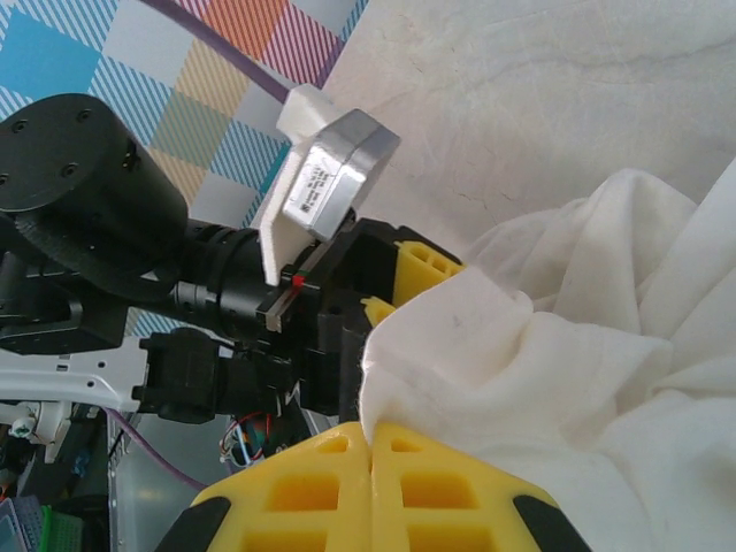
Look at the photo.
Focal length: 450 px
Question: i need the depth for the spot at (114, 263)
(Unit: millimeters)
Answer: Depth: 188 mm.

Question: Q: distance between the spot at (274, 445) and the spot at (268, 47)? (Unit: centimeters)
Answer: Looks like 51.7 cm.

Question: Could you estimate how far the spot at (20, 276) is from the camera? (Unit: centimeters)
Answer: Looks like 21.2 cm.

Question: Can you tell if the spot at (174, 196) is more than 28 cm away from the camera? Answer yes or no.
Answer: no

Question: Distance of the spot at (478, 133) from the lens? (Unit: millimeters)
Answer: About 381 mm.

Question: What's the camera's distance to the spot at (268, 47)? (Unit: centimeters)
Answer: That's 62.0 cm.

